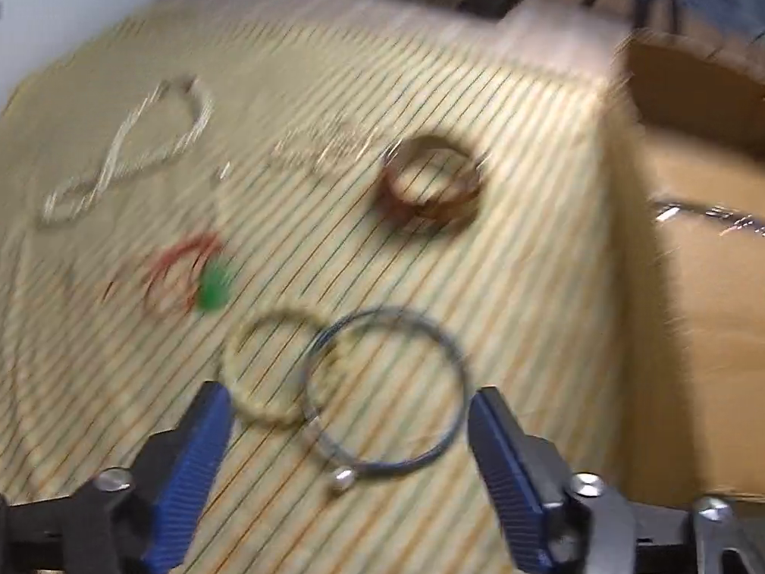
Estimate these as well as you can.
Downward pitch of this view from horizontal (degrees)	58 degrees
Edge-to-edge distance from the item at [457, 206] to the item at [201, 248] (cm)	8.6cm
